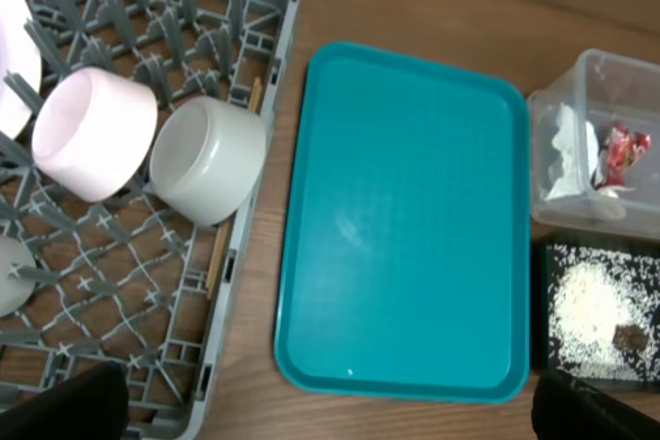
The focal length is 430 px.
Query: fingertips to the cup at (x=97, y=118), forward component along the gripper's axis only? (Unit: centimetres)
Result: 27.6
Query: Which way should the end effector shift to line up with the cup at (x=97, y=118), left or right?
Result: left
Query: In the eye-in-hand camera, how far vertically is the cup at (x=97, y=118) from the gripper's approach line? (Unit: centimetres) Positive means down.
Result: -0.7
